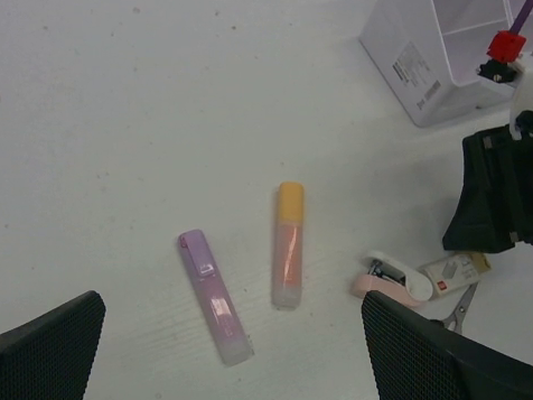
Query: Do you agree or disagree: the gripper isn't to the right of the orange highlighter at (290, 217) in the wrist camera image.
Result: Agree.
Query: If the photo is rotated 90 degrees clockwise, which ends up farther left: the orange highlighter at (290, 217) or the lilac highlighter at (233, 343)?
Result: The lilac highlighter.
